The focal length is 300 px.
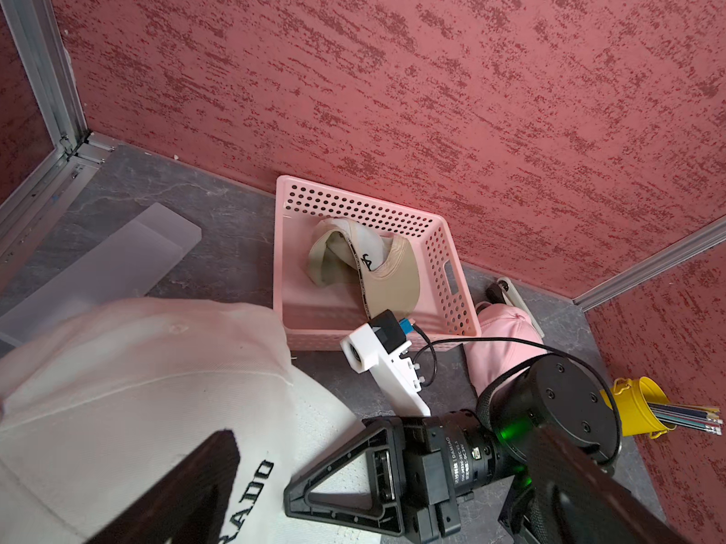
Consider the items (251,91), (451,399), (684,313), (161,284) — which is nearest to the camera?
(161,284)

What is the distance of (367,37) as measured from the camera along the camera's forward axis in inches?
15.53

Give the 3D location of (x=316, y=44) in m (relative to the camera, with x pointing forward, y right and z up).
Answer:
(0.405, -0.059, 0.280)

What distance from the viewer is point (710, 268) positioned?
63.5 cm

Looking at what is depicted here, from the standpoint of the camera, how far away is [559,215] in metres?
0.625

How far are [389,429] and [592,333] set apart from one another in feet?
2.952

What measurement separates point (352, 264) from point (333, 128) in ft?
0.680

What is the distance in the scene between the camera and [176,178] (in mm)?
512

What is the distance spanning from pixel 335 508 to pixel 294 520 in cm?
2.8

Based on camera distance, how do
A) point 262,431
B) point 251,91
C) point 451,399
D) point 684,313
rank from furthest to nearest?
point 684,313 → point 451,399 → point 251,91 → point 262,431

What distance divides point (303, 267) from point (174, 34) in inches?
13.10

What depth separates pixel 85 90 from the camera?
472 millimetres

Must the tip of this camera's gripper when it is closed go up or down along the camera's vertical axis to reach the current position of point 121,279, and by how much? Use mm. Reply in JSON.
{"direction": "up", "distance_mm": 42}

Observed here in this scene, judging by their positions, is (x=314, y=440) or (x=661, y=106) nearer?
(x=314, y=440)

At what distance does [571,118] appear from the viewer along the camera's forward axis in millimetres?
460

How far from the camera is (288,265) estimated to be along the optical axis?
51.1cm

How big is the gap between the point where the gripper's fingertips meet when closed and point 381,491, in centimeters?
15.2

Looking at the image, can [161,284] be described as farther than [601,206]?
No

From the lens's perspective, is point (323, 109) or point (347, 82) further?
point (323, 109)

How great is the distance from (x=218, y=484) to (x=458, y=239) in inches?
26.57

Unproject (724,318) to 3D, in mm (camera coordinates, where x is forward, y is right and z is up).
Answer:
(597, 769, -92)

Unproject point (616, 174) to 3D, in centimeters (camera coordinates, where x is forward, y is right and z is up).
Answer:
(54.0, 47.5, 17.1)

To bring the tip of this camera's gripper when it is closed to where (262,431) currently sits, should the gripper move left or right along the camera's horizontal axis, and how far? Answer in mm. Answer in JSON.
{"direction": "left", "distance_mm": 72}

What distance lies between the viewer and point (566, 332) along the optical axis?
750 mm

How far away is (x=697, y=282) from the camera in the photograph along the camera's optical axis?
2.135 ft

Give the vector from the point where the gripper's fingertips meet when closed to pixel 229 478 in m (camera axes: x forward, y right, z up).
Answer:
(0.001, -0.047, -0.009)

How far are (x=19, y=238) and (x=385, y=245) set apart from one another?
504 mm
